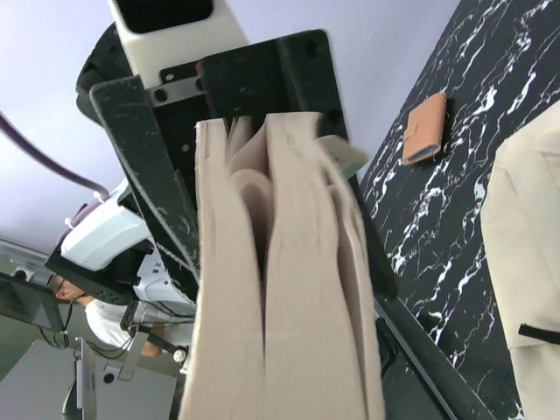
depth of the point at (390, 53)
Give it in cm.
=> around 57.7 centimetres
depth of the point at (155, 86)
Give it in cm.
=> around 12.2 centimetres
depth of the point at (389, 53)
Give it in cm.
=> around 57.8 centimetres
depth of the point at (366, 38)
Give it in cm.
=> around 56.4 centimetres
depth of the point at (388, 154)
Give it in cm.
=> around 54.3 centimetres
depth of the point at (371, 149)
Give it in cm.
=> around 66.5 centimetres
